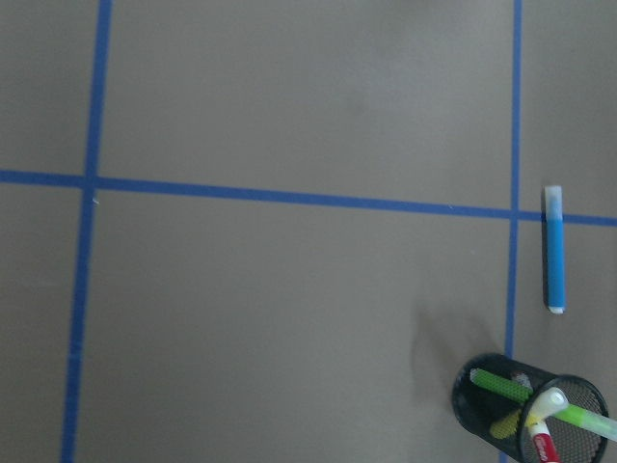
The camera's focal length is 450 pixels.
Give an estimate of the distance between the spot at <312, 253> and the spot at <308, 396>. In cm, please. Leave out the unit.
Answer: 12.8
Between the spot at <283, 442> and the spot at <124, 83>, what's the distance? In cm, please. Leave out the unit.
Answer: 33.2
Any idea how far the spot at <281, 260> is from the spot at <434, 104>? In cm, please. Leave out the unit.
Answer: 21.5
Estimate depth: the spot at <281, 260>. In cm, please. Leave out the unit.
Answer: 39.5
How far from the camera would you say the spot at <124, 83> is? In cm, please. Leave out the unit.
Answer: 36.3
